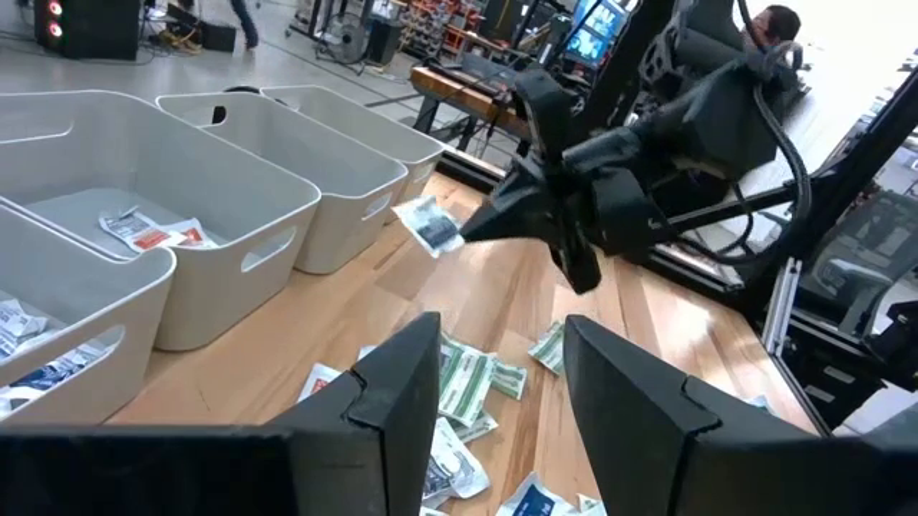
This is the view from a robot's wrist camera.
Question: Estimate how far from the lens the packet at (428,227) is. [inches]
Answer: 14.5

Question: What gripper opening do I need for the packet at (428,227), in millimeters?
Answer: 54

